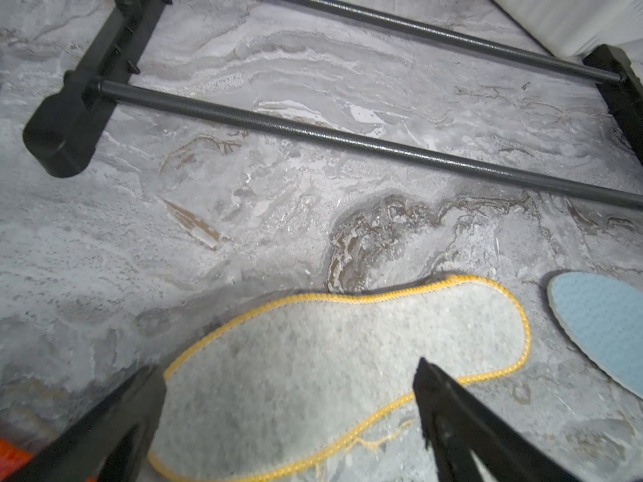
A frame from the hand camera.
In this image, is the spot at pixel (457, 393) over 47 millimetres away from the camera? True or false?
True.
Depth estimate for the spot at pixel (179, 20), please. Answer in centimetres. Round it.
25 centimetres.
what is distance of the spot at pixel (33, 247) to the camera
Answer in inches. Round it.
6 inches.
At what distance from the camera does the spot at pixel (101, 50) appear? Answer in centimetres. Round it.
18 centimetres.
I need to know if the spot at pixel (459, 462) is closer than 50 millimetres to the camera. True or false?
False.
